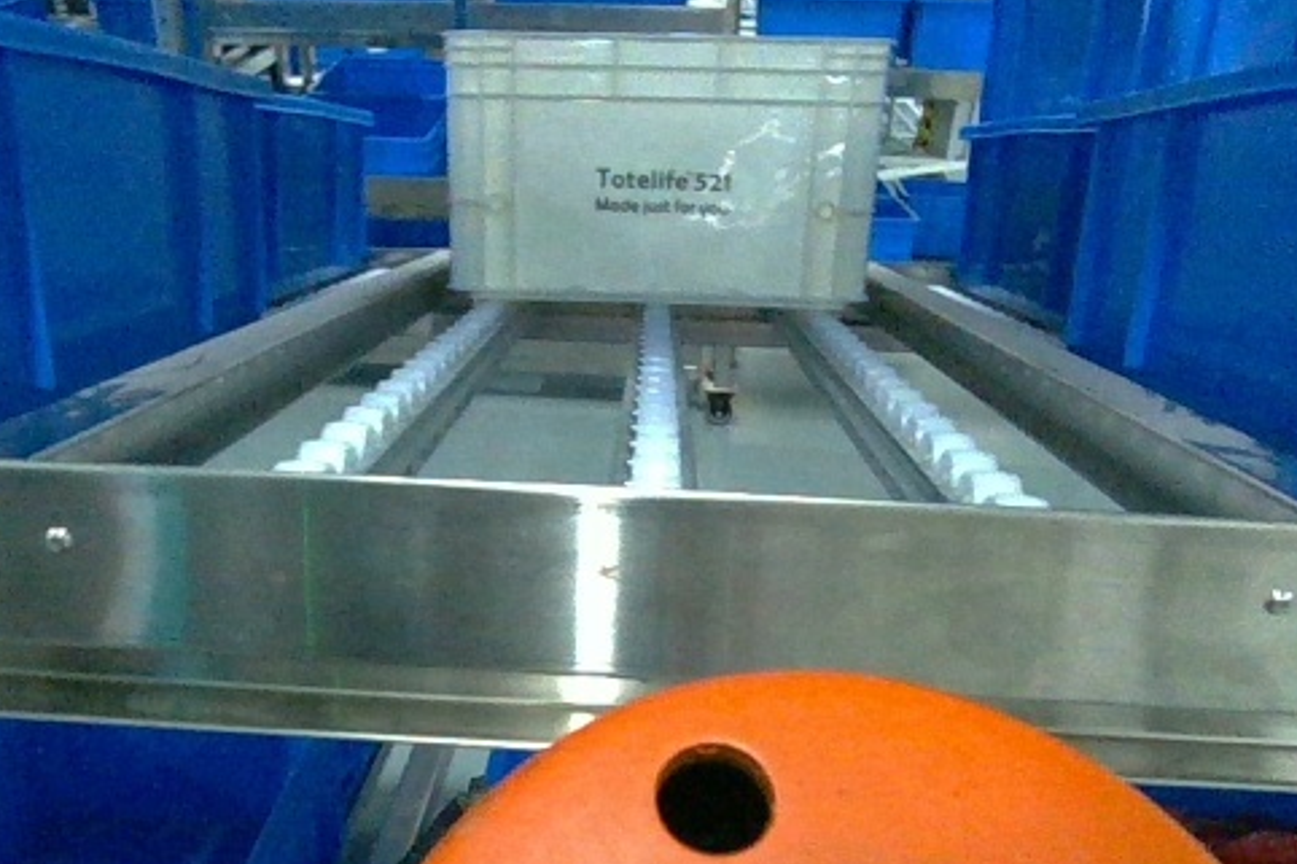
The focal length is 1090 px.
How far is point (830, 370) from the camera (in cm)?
79.3
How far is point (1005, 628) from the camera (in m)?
0.354
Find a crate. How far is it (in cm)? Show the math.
Position in the image: (752, 135)
Edges: (449, 162), (872, 175)
Span in the image = sqrt((872 - 449)^2 + (175 - 162)^2) = 423 px
Actual span: about 37.4 cm
Distance = focal length * actual span / span in the image = 1090 * 37.4 / 423 = 96.4 cm
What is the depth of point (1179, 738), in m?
0.369
